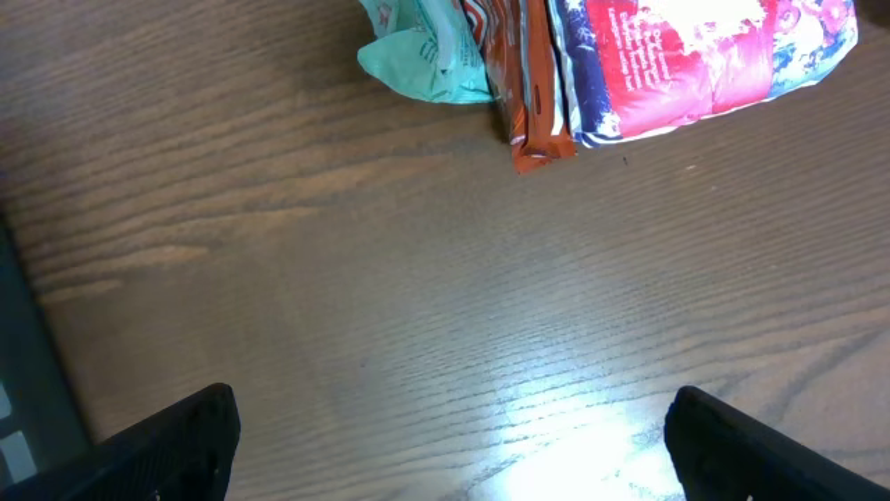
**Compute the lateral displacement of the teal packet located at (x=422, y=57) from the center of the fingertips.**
1.2 centimeters to the left

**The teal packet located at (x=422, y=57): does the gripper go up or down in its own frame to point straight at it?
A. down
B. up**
B.

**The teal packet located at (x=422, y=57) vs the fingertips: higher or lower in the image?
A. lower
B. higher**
B.

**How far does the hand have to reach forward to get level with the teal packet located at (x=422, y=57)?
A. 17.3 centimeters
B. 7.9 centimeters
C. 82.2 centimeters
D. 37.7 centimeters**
A.

